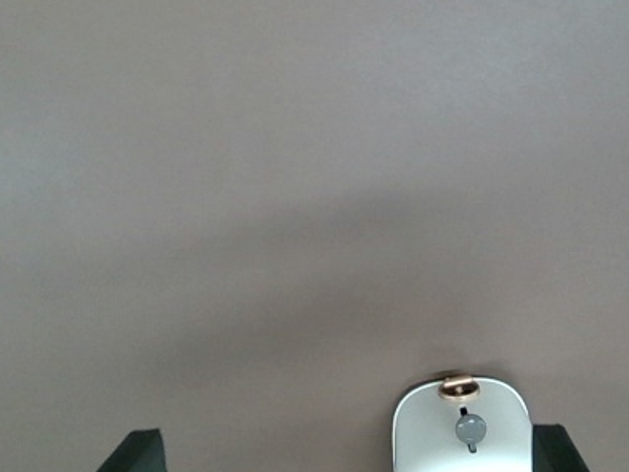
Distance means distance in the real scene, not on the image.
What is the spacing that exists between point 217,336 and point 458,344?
0.245 m

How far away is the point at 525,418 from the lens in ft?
1.826

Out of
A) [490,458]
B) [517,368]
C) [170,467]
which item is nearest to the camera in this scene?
[490,458]

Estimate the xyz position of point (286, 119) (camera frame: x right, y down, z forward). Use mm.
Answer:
(-26, -112, 601)

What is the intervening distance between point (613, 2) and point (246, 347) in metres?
0.490

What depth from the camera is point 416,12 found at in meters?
0.565

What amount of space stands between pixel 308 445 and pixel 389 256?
22.1 cm

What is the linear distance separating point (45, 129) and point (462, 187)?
412 mm

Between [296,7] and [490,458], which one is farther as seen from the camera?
[296,7]

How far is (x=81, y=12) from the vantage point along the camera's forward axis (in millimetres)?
611

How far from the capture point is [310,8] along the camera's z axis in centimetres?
57.9

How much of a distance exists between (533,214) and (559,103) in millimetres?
109

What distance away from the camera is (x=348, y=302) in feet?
2.058

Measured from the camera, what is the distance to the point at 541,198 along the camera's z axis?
57.9 centimetres

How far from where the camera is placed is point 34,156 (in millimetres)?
646

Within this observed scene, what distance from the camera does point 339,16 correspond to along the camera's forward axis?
576mm

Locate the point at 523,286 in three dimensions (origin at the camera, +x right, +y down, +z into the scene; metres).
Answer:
(0.208, 0.050, 0.598)

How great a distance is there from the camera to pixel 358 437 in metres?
0.654

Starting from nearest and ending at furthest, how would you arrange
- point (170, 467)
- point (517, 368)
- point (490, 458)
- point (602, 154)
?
point (490, 458), point (602, 154), point (517, 368), point (170, 467)

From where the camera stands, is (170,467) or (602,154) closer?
(602,154)

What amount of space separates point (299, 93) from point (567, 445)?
1.648 feet

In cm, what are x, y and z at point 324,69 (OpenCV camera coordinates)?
(1.1, -15.8, 58.7)
